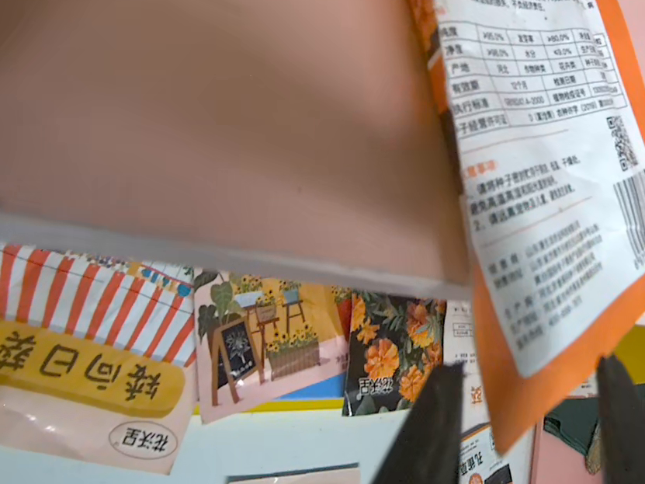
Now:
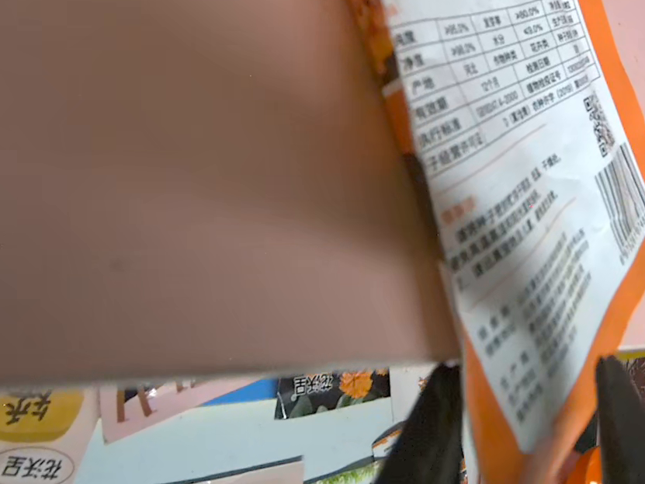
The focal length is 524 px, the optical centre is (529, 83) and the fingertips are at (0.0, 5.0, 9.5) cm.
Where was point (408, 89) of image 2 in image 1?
[448, 69]
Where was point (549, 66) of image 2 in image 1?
[575, 83]
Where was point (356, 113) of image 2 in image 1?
[405, 80]
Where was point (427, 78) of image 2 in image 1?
[464, 63]
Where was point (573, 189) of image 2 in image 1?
[590, 189]
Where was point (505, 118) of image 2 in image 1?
[530, 114]
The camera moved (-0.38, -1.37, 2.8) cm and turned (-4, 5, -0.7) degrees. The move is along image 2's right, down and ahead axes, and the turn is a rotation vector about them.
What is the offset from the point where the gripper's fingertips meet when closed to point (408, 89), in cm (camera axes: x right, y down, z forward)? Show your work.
Same point in image 1: (448, 69)
Lens distortion: small
Corrected for the turn = (448, 69) rotated by (4, -5, 0.7) degrees = (400, 30)
Disparity in y = 30 - 89 = -59 px
Pixels from centre = 30 - 83 = -53 px
Depth = (focal length * move down - pixels from centre * move ahead) / disparity = (524 * (-1.37) - (-53) * 2.8) / (-59) = (-717.88 - (-148.4)) / (-59) = -569.48 / (-59) = 9.7 cm
Right of the camera = (x - centre x) * depth / focal length = (408 - 529) * 9.7 / 524 = -2.2 cm
Down from the camera = (y - centre y) * depth / focal length = (89 - 83) * 9.7 / 524 = 0.1 cm
Offset = (right, down, depth) - fingertips = (-2.2, 0.1, 9.7) - (0.0, 5.0, 9.5) = (-2.2, -4.9, 0.2) cm
Between the fingers? no
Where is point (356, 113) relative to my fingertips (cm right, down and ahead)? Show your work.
Same point in image 1: (405, 80)
Lens distortion: small
Corrected for the turn = (405, 80) rotated by (4, -5, 0.7) degrees = (355, 41)
Disparity in y = 41 - 113 = -72 px
Pixels from centre = 41 - 83 = -42 px
Depth = (focal length * move down - pixels from centre * move ahead) / disparity = (524 * (-1.37) - (-42) * 2.8) / (-72) = (-717.88 - (-117.6)) / (-72) = -600.28 / (-72) = 8.3 cm
Right of the camera = (x - centre x) * depth / focal length = (356 - 529) * 8.3 / 524 = -2.7 cm
Down from the camera = (y - centre y) * depth / focal length = (113 - 83) * 8.3 / 524 = 0.5 cm
Offset = (right, down, depth) - fingertips = (-2.7, 0.5, 8.3) - (0.0, 5.0, 9.5) = (-2.7, -4.5, -1.2) cm
Between the fingers? no
